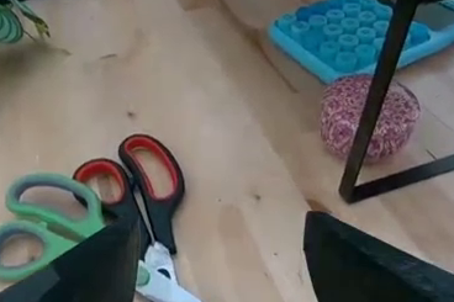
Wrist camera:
1. State whether the scissors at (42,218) appears to the right or left of the fingertips in the image.
left
2. Determine whether a 0.065 m forward translation of the gripper moves the fingertips beyond the point level with the scissors.
no
